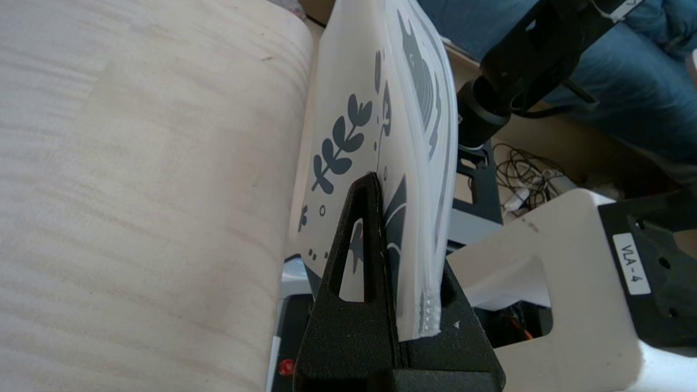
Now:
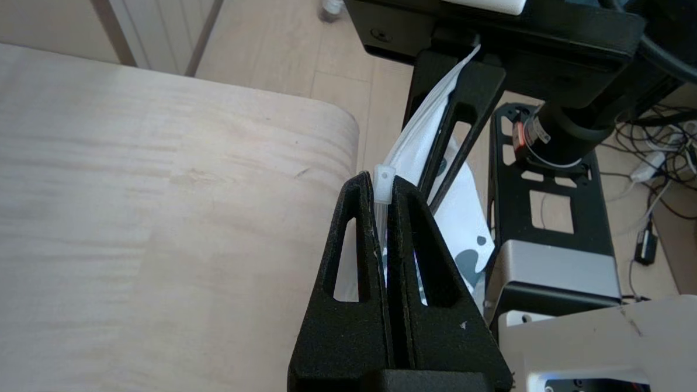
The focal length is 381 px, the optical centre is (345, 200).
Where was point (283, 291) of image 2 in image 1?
[244, 147]
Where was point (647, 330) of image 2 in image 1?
[542, 226]
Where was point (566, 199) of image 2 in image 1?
[467, 178]
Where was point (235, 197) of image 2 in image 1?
[200, 59]
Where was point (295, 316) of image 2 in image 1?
[255, 169]
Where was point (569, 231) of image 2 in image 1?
[469, 201]
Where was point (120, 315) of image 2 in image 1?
[63, 128]
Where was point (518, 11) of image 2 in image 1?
out of view
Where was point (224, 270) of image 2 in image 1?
[184, 116]
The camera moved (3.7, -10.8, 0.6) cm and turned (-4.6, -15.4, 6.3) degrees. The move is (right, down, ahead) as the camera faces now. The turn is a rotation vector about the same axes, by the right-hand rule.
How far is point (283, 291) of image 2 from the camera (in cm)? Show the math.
Match in image 1: (244, 147)
Lens distortion: small
Corrected for the turn = (244, 147) rotated by (4.6, 15.4, -6.3) degrees = (341, 123)
Disparity in y = 123 - 291 = -168 px
Pixels from centre = 123 - 200 = -77 px
Depth = (focal length * move down - pixels from centre * move ahead) / disparity = (381 * (-10.8) - (-77) * 0.6) / (-168) = (-4114.8 - (-46.2)) / (-168) = -4068.6 / (-168) = 24.2 cm
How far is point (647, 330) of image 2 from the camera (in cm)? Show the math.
Match in image 1: (542, 226)
Lens distortion: small
Corrected for the turn = (542, 226) rotated by (4.6, 15.4, -6.3) degrees = (697, 165)
Disparity in y = 165 - 330 = -165 px
Pixels from centre = 165 - 200 = -35 px
Depth = (focal length * move down - pixels from centre * move ahead) / disparity = (381 * (-10.8) - (-35) * 0.6) / (-165) = (-4114.8 - (-21)) / (-165) = -4093.8 / (-165) = 24.8 cm
